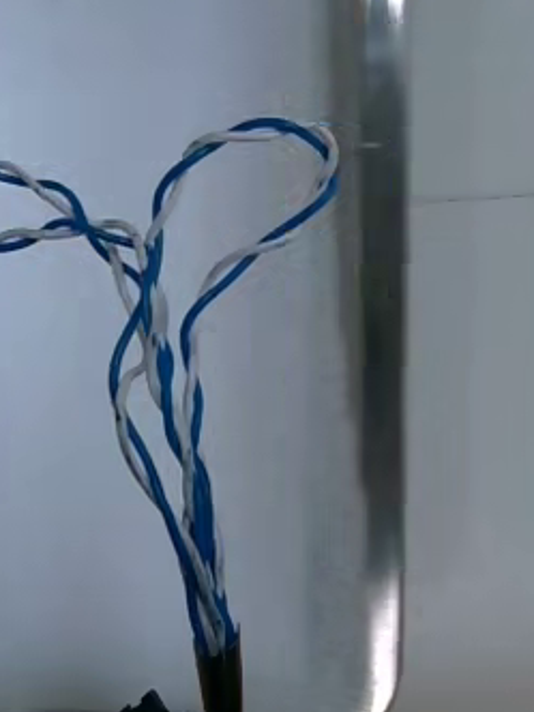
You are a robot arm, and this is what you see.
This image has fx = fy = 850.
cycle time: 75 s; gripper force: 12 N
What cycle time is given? The cycle time given is 75 s.
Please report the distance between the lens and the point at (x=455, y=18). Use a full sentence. From the lens, the point at (x=455, y=18) is about 0.237 meters away.
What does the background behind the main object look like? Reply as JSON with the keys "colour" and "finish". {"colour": "pale grey", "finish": "smooth"}
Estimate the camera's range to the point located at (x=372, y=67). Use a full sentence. Relative to the camera, the point located at (x=372, y=67) sits at a depth of 0.235 meters.
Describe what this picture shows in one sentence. Twisted blue and white wires come out of a dark sleeve at the bottom and loop upward against a pale grey background, with a shiny metallic edge to the right.
